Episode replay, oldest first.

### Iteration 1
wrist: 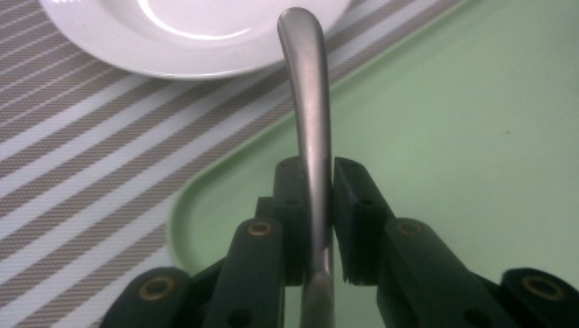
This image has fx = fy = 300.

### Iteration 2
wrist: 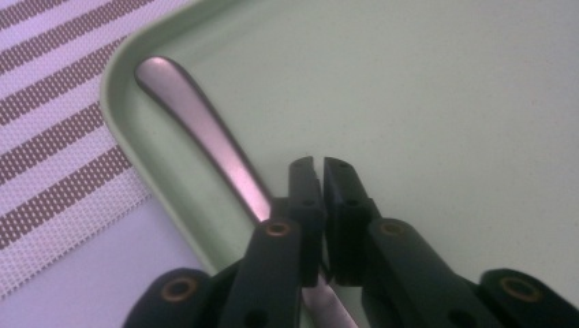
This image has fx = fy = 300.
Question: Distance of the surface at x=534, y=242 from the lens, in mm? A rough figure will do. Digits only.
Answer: 118

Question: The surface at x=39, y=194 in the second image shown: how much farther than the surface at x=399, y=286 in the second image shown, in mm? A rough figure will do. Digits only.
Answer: 60

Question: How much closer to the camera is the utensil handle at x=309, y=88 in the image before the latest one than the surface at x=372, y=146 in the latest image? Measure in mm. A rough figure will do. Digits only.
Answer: 26

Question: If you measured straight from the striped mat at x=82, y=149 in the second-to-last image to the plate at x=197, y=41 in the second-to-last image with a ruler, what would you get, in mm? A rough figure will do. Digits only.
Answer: 102

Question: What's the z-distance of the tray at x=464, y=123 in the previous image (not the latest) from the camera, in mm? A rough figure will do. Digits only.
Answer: 198

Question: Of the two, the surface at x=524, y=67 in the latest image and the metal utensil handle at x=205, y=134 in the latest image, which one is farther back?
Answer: surface at x=524, y=67 in the latest image

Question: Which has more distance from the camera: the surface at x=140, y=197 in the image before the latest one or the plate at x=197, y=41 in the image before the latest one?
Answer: plate at x=197, y=41 in the image before the latest one

